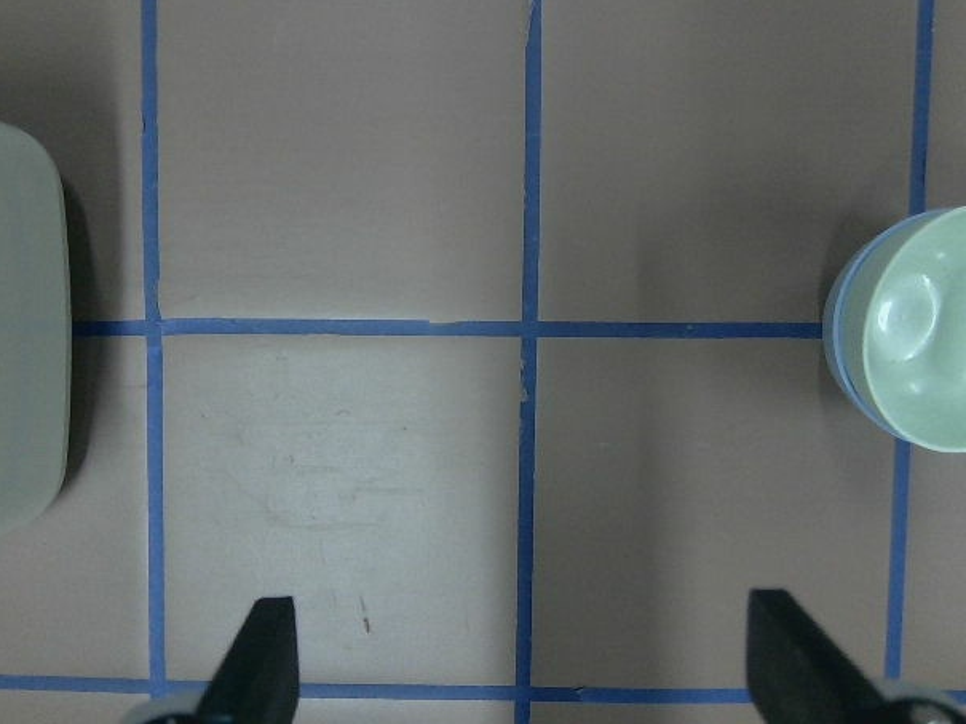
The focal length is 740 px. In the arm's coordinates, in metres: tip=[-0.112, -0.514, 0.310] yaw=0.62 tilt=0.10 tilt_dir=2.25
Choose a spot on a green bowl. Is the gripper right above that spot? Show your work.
Green bowl: pixel (917, 349)
Spot straight below the gripper: (486, 428)
Offset right in the picture: about 0.264 m
Offset up in the picture: about 0.046 m
Picture right, in the arm's axes = (cos(yaw), sin(yaw)) = (cos(0.62), sin(0.62)) = (0.814, 0.581)
Picture up, in the arm's axes = (-sin(yaw), cos(yaw)) = (-0.581, 0.814)
Move = offset right * picture right + offset up * picture up = 0.264 * (0.814, 0.581) + 0.046 * (-0.581, 0.814) = (0.188, 0.191) m
Target = tip + move = (-0.112, -0.514) + (0.188, 0.191) = (0.076, -0.323) m
Distance to move = sqrt(0.188^2 + 0.191^2) = 0.268 m
Lined up (within 0.02 m)? 0.268 >= 0.02, so no
